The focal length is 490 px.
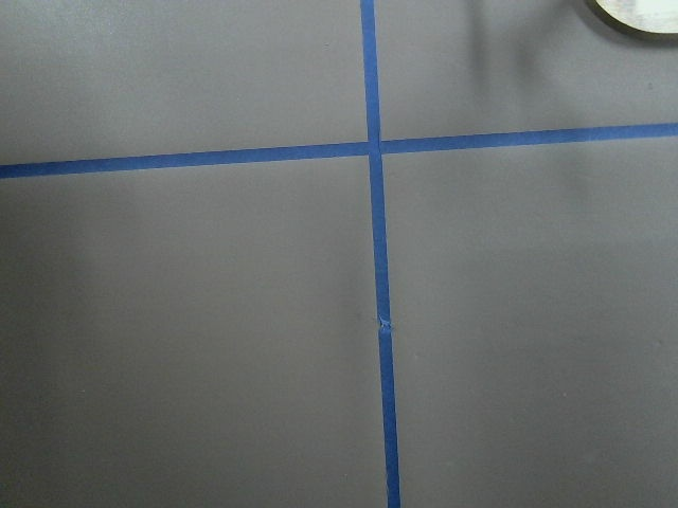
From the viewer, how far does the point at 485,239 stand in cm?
36.9

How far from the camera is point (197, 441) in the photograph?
38.1 centimetres

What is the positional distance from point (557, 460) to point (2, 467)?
43.2 centimetres

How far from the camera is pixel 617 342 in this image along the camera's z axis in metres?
0.370

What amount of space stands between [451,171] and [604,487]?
26.8 cm

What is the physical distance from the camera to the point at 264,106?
1.208ft

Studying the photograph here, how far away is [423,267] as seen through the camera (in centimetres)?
37.1

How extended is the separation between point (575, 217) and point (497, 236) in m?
0.059

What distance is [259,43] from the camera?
0.366 metres

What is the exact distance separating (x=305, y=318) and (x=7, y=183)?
25.0cm

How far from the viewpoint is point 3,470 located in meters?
0.385

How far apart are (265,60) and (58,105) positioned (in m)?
0.161

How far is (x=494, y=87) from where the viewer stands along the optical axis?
0.363 meters

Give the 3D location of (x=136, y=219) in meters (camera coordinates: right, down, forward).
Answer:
(-0.154, -0.028, 0.374)

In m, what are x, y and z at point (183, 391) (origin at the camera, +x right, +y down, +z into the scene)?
(-0.120, 0.103, 0.379)

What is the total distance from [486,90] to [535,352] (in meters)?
0.199

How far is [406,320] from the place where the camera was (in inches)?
14.68

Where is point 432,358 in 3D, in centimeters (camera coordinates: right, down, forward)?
(7.1, 7.7, 37.4)
